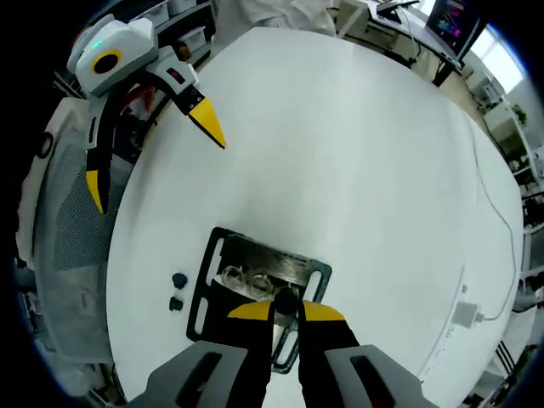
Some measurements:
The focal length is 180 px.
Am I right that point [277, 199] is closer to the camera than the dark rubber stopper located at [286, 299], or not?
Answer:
no
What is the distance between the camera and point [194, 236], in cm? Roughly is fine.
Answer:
19 cm
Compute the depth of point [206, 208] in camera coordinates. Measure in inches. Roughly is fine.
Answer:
8 in
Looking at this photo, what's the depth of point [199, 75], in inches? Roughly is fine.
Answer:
9 in
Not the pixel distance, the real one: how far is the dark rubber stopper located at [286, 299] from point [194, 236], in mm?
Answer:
135 mm
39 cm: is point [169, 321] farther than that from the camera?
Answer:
no
